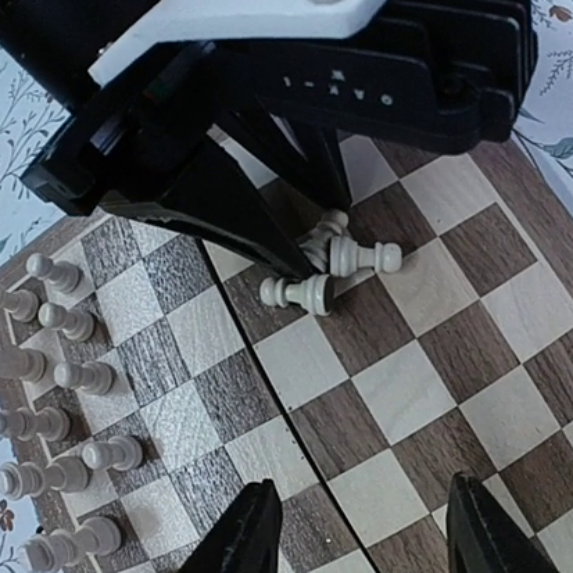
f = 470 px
Operator: How far the fingers are from the pawn located at (x=77, y=323)? Roughly is fine. Tell me briefly.
Robot: 16 centimetres, roughly.
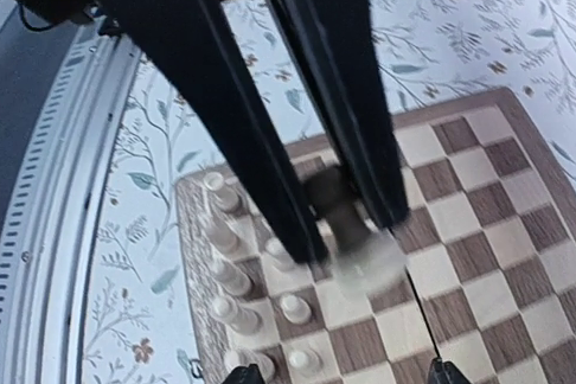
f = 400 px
Operator: How far the fingers are from the pawn located at (x=296, y=309)? Roughly is fine. Tell me briefly.
Robot: 15 centimetres, roughly.
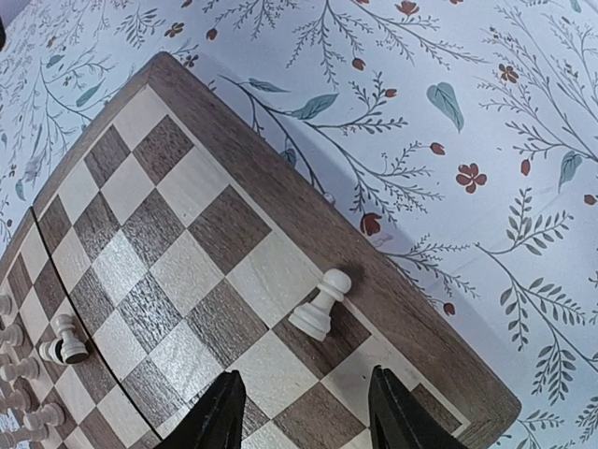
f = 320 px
Operator: How far the fingers are from the pawn located at (x=310, y=317)? Roughly is fine. Tell me briefly.
Robot: 3 centimetres, roughly.
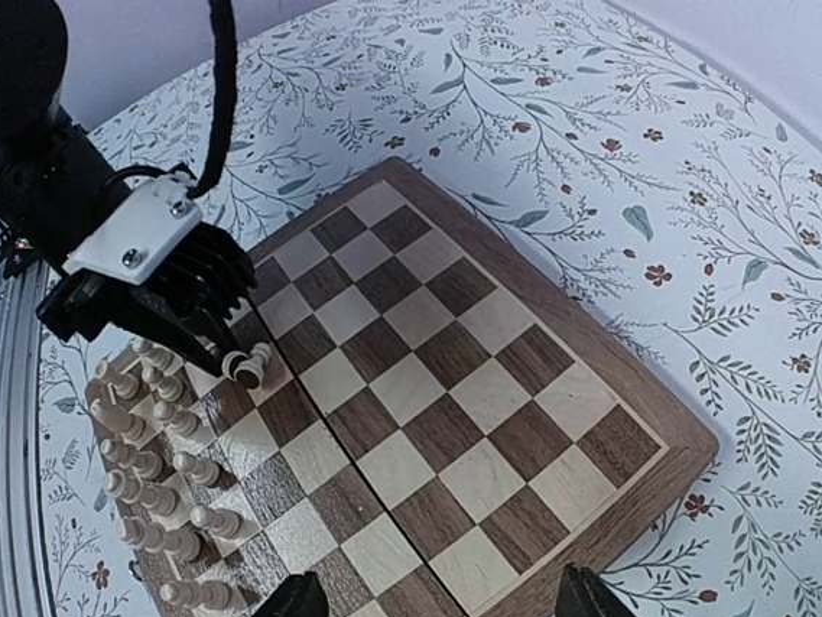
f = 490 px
Operator: How far the fingers are from the board located at (x=452, y=441)? Roughly is fine. Tell me briefly.
Robot: 14 centimetres, roughly.
